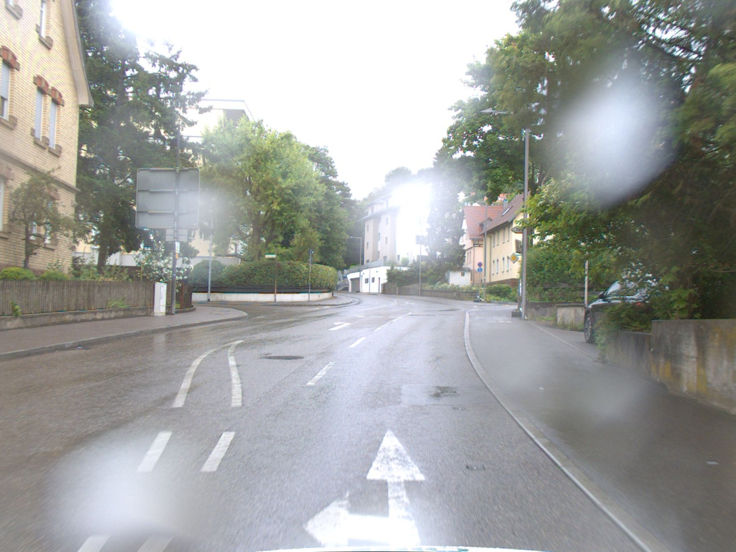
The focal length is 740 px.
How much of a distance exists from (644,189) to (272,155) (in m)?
38.9

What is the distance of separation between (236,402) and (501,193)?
108 ft

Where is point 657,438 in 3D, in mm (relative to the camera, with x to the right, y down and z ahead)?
(2723, 1454, 6972)

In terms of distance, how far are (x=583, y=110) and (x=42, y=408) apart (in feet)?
26.0

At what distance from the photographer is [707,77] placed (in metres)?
7.28

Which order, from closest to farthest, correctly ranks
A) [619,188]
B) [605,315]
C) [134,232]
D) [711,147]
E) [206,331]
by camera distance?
[711,147] < [619,188] < [605,315] < [206,331] < [134,232]

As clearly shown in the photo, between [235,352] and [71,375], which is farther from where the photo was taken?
[235,352]

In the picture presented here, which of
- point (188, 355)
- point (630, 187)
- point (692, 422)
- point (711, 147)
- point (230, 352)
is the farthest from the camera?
point (230, 352)

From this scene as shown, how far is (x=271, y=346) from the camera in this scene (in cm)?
1669

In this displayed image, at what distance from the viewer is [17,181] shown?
2187cm

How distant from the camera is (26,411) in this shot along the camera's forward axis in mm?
8362

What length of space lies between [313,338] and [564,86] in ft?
36.6

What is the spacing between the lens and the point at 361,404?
9053mm

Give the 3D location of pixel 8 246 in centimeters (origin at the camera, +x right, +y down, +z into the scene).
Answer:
(-1027, -81, 2124)

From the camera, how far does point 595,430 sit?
752 cm

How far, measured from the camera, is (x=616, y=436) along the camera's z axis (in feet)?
23.1

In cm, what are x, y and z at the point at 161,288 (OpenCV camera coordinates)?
(-711, 39, 2560)

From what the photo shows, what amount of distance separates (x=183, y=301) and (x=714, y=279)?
23887 millimetres

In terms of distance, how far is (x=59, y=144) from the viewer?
25.3 m

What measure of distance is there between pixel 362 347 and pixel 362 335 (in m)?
3.57

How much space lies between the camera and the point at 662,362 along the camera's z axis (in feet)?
35.3

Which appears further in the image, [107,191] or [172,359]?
[107,191]

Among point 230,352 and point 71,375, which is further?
point 230,352
